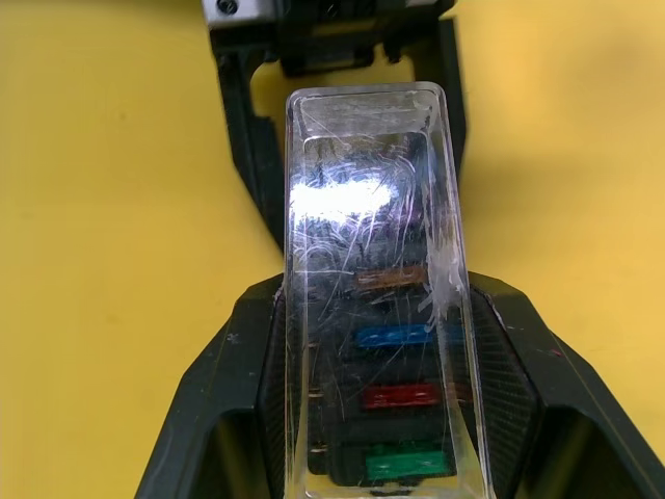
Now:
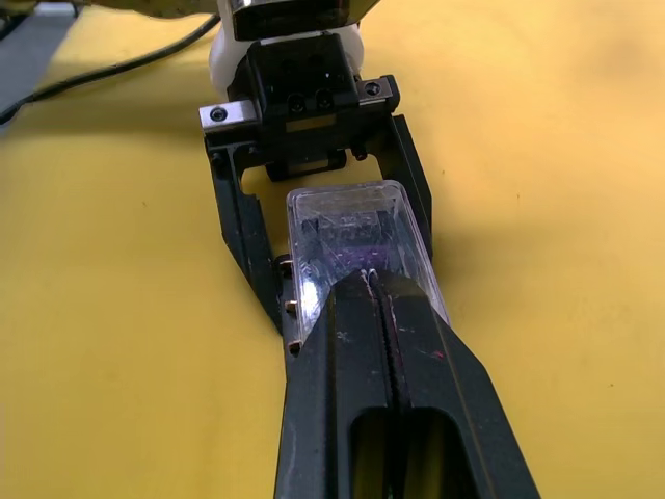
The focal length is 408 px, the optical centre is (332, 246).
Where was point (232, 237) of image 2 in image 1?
[243, 163]
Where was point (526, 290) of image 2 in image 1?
[548, 236]
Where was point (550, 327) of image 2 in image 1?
[563, 278]
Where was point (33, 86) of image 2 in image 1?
out of view
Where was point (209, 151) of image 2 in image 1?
[216, 52]
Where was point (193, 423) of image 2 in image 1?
hidden
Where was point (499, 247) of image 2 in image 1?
[530, 186]
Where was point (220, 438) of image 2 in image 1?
hidden
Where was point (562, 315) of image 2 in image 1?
[578, 266]
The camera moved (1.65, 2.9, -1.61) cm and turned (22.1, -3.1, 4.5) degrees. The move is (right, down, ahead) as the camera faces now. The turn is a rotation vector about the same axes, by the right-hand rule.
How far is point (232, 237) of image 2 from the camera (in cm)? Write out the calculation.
Same point in image 1: (243, 163)
Lens distortion: small
Corrected for the turn = (243, 163) rotated by (-22.1, 3.1, -4.5) degrees = (266, 329)
Shift in y = 329 - 237 = 92 px
Pixels from centre = 329 - 246 = 83 px
Depth = (focal length · move down - pixels from centre · move ahead) / shift = (408 · 2.9 - 83 · (-1.61)) / 92 = (1183.2 - (-133.63)) / 92 = 1316.83 / 92 = 14.3 cm
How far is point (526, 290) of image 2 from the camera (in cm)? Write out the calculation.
Same point in image 1: (548, 236)
Lens distortion: small
Corrected for the turn = (548, 236) rotated by (-22.1, 3.1, -4.5) degrees = (597, 382)
Shift in y = 382 - 290 = 92 px
Pixels from centre = 382 - 246 = 136 px
Depth = (focal length · move down - pixels from centre · move ahead) / shift = (408 · 2.9 - 136 · (-1.61)) / 92 = (1183.2 - (-218.96)) / 92 = 1402.16 / 92 = 15.2 cm
